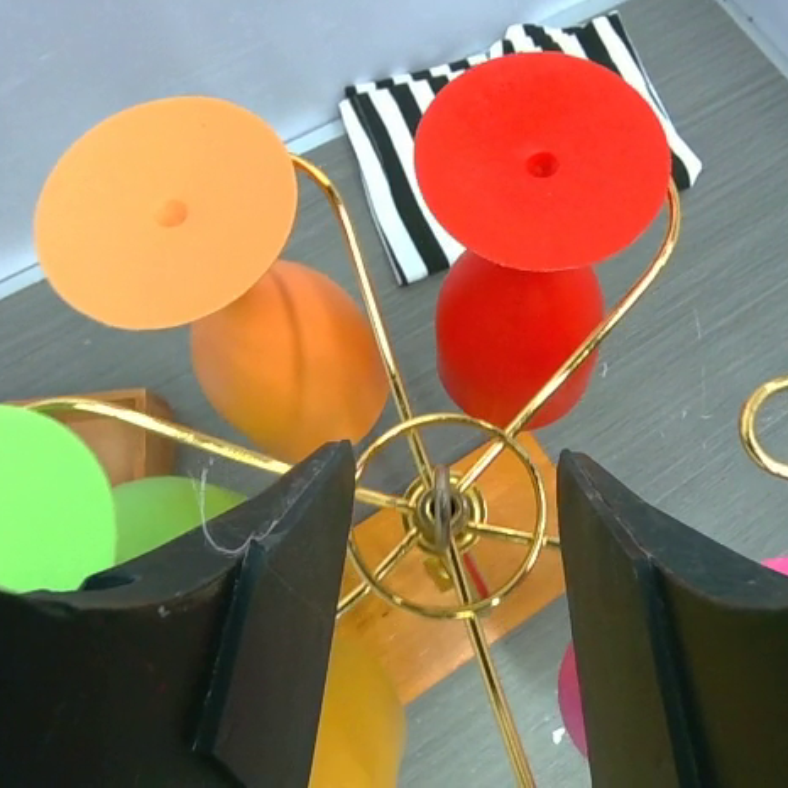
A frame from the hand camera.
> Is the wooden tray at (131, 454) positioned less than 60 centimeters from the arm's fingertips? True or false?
true
